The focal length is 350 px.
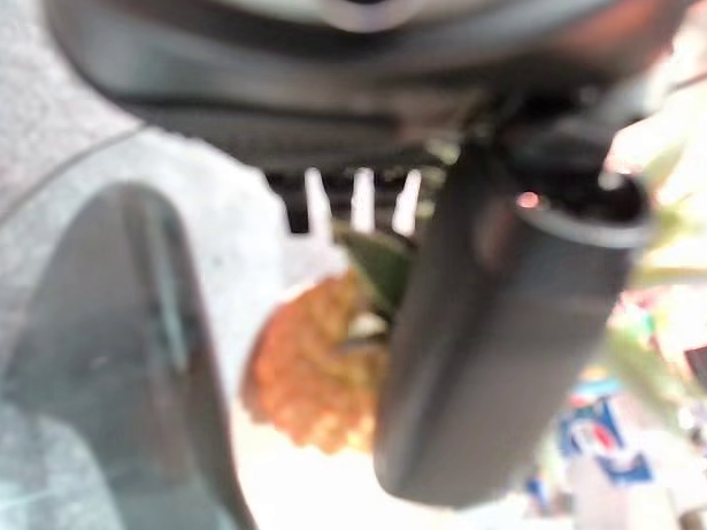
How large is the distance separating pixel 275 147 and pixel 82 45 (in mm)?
30

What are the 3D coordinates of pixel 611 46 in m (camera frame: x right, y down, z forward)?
(0.031, -0.026, 0.041)

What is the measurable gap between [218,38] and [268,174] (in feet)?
0.19

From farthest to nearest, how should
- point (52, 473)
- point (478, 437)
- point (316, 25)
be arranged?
1. point (52, 473)
2. point (478, 437)
3. point (316, 25)

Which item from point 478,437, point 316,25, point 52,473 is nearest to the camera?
point 316,25

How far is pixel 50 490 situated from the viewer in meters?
0.15

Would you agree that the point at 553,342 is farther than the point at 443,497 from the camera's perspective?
No

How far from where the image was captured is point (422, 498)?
79mm

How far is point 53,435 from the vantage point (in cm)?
15.7

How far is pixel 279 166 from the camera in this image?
79 mm

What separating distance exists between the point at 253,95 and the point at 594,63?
0.04 m

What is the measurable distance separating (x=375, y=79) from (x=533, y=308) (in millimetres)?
38

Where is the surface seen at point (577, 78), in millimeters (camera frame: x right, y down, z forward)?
(29, -24, 45)

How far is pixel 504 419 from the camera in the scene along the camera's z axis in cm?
6.3

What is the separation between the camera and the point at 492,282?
0.05m

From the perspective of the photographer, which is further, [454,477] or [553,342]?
[454,477]

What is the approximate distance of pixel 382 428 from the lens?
0.264 feet

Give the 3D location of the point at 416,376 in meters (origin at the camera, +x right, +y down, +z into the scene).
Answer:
(0.012, 0.022, 0.066)

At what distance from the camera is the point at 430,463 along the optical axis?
0.236 feet

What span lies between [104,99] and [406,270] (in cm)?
7.0

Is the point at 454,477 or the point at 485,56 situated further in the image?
the point at 454,477

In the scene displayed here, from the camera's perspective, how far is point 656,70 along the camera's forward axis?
0.148 ft
